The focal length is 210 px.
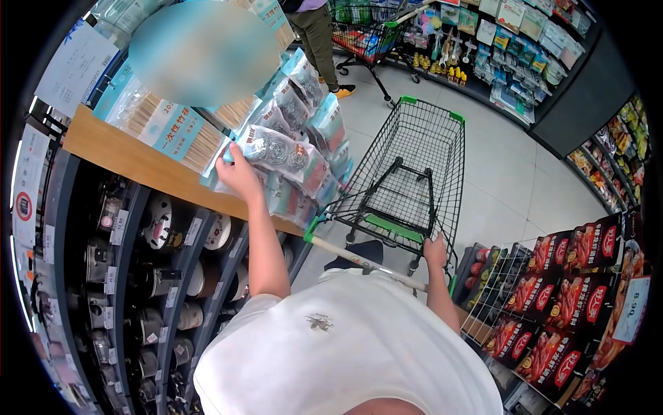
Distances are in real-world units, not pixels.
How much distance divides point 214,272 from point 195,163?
623 mm

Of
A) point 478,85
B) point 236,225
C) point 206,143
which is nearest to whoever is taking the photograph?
point 206,143

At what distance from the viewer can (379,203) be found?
1.198 meters

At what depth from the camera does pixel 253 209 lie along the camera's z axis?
41.8cm

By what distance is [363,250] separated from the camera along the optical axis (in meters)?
0.945

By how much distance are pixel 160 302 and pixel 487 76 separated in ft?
9.093

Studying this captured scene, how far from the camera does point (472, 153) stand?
1442 mm

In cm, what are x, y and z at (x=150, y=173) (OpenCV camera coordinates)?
(-41.2, -8.4, 34.4)

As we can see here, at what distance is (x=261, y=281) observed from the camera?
41.4cm

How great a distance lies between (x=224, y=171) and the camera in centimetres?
39.1

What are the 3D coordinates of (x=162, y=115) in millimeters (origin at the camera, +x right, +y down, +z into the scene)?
(-270, -150, 230)

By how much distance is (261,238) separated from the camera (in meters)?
0.422

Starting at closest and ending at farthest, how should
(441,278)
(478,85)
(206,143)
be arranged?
(206,143) < (441,278) < (478,85)

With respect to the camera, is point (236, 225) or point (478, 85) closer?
point (236, 225)

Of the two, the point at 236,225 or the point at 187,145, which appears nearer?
the point at 187,145

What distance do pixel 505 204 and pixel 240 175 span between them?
1.869 metres

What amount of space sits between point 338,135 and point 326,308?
0.719 m

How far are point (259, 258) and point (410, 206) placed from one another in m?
0.954

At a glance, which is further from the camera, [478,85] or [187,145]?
[478,85]

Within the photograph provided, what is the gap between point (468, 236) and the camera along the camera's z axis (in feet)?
4.533

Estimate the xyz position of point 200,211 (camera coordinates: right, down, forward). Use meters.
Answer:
(-0.423, 0.001, 0.589)

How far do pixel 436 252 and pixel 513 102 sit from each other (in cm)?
201.9

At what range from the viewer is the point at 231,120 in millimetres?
368
